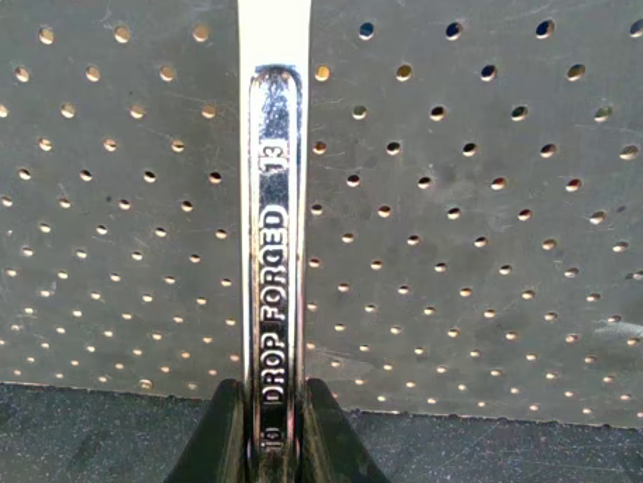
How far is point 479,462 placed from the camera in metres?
0.24

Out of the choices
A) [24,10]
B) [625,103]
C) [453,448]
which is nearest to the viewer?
[24,10]

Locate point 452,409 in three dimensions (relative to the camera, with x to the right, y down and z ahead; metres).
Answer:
(0.069, 0.090, 0.256)

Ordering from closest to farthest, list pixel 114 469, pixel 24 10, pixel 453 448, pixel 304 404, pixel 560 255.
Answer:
pixel 304 404 → pixel 24 10 → pixel 560 255 → pixel 114 469 → pixel 453 448

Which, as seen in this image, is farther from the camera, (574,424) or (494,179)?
(574,424)

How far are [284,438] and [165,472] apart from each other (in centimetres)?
17.8

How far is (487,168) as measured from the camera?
6.73 inches

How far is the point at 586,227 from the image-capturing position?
0.612 ft

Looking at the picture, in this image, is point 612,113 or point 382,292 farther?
point 382,292

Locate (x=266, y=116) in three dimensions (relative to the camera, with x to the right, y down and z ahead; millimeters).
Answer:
(-9, -20, 73)

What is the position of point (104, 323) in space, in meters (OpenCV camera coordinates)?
(-0.110, 0.042, 0.219)

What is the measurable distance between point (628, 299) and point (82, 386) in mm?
278

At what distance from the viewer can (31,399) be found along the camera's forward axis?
24.7cm

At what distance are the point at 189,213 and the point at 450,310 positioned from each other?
123mm

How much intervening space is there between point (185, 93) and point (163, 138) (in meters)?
0.02

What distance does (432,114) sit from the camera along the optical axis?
0.531 ft

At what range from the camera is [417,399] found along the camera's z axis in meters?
0.25

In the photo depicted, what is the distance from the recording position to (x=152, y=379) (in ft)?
0.81

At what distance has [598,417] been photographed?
257mm

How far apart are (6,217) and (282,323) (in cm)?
16.6

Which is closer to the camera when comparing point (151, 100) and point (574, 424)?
point (151, 100)

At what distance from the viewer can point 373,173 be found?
0.563ft

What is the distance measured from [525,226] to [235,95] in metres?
0.12
